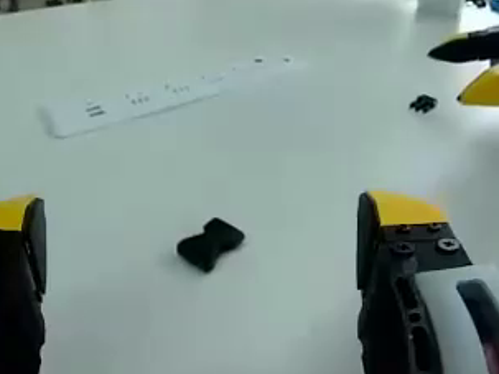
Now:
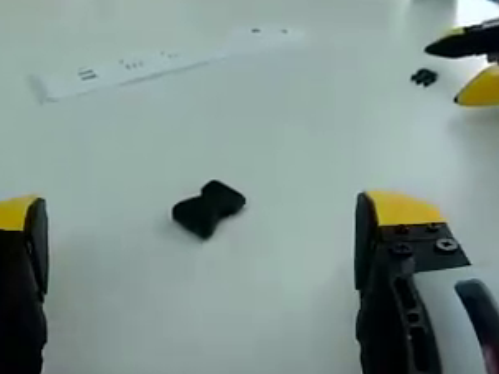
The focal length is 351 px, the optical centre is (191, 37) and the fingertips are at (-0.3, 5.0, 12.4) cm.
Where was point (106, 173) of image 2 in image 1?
[113, 210]
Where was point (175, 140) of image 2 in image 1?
[179, 177]
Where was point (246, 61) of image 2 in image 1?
[248, 94]
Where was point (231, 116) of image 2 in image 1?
[233, 151]
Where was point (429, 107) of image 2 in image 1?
[429, 133]
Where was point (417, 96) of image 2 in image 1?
[417, 122]
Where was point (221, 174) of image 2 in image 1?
[223, 212]
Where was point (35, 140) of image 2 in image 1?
[45, 176]
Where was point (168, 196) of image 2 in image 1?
[172, 235]
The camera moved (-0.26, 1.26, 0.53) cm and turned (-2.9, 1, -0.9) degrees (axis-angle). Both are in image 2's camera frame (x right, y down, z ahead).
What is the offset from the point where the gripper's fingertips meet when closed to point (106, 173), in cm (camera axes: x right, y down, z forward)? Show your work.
Same point in image 1: (113, 210)
Lens distortion: too large to triangulate
Depth by eye: about 16.5 cm
Right of the camera: about -4.3 cm
Down from the camera: about 7.0 cm
Offset = (right, down, depth) - fingertips = (-4.3, 7.0, 16.5) - (-0.3, 5.0, 12.4) = (-4.0, 2.0, 4.1) cm
Between the fingers? no
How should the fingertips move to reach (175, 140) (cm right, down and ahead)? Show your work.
Same point in image 1: (179, 177)
Lens distortion: too large to triangulate
Depth by eye: about 19.6 cm
Right of the camera: about -0.9 cm
Down from the camera: about 6.0 cm
Offset = (right, down, depth) - fingertips = (-0.9, 6.0, 19.6) - (-0.3, 5.0, 12.4) = (-0.6, 1.0, 7.2) cm
Between the fingers? no
